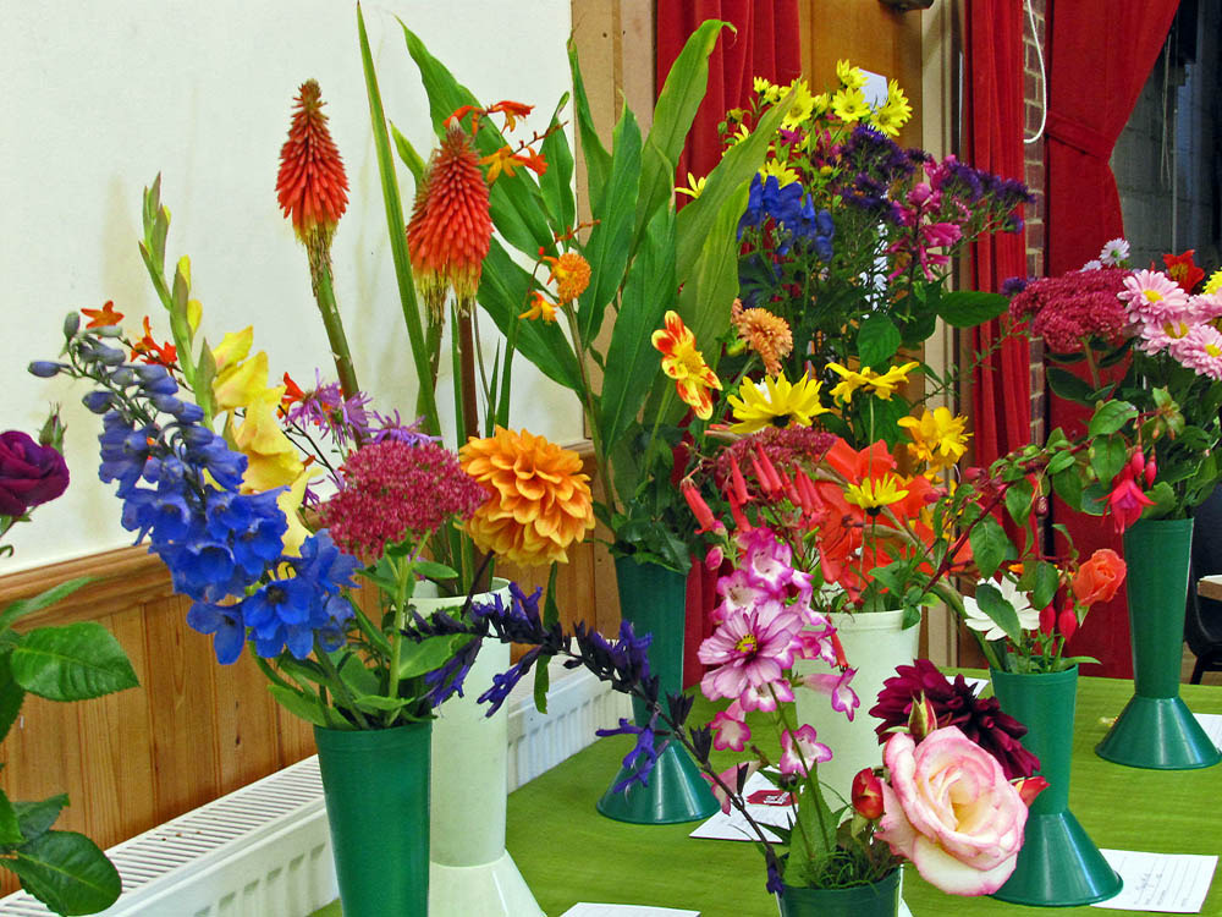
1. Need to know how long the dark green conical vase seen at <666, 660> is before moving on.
0.24 m.
